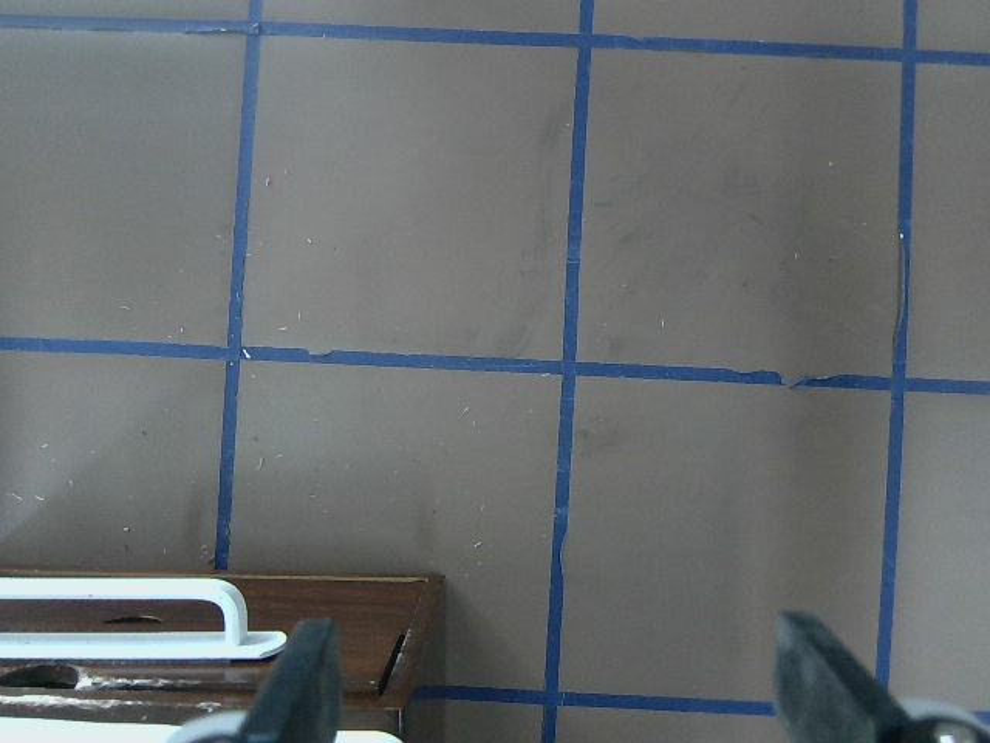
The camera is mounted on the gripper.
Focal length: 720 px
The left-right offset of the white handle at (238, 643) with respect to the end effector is 0.15 metres to the left.
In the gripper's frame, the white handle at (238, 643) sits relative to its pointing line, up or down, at 0.11 metres down.
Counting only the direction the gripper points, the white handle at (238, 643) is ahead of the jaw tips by 0.22 metres.
